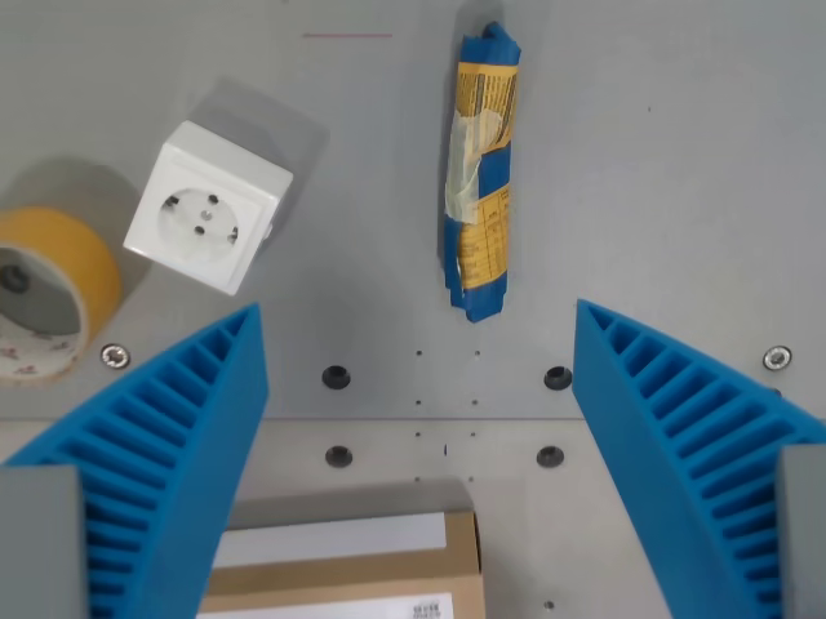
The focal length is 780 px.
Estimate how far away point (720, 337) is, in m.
0.48
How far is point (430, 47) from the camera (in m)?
0.41
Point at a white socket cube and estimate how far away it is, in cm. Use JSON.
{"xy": [211, 200], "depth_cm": 40.6}
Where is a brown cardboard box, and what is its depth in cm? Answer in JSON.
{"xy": [414, 577], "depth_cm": 48.6}
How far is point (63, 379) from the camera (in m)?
0.49
